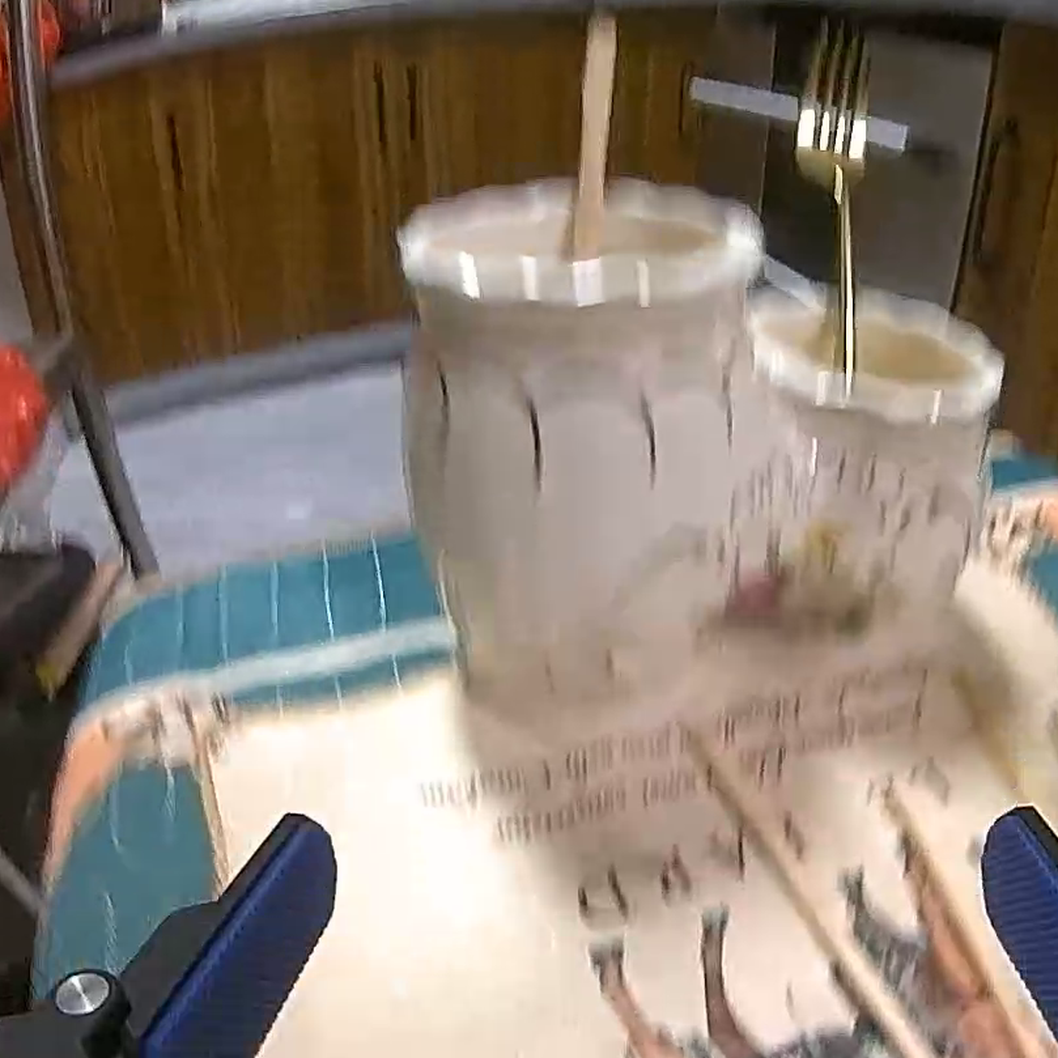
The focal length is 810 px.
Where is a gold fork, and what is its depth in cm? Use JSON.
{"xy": [832, 165], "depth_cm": 24.2}
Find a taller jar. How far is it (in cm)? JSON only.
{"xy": [585, 437], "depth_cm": 16.2}
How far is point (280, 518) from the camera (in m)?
1.176
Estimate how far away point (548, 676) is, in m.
0.209
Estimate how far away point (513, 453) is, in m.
0.165
